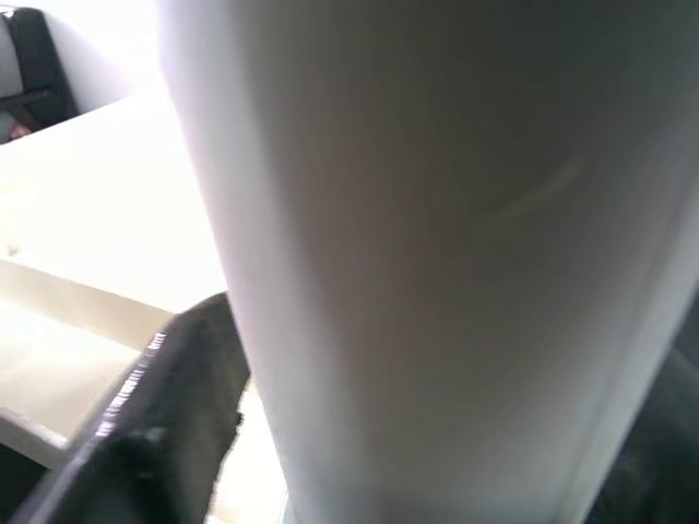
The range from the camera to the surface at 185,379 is 6.3 cm.
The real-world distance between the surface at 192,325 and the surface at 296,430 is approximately 2.3 cm.
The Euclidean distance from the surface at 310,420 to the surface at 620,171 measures 4.7 cm.
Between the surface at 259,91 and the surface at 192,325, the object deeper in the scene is the surface at 192,325.
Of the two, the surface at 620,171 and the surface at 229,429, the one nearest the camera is the surface at 620,171.
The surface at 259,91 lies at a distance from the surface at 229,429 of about 5.0 cm.
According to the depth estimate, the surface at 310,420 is 5.9 cm from the camera.
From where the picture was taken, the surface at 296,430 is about 6.3 cm away.
